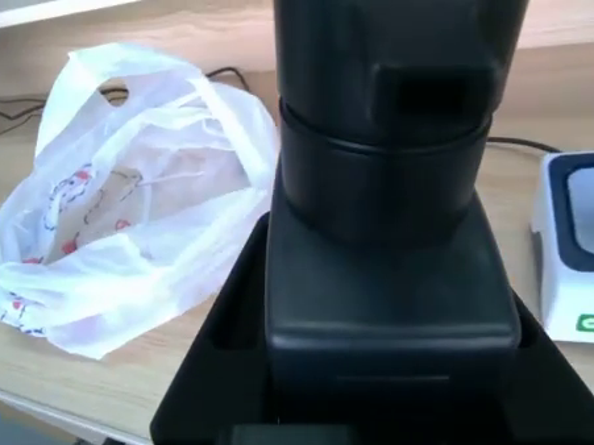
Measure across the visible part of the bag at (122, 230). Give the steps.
Real size ≈ 31.1 cm
Edge pixels: (68, 350), (196, 69)
Size in pixels = sqrt((196 - 68)^2 + (350 - 69)^2) = 309 px
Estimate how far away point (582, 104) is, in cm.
42.3
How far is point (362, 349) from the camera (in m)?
0.065
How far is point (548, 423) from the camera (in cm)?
6.8
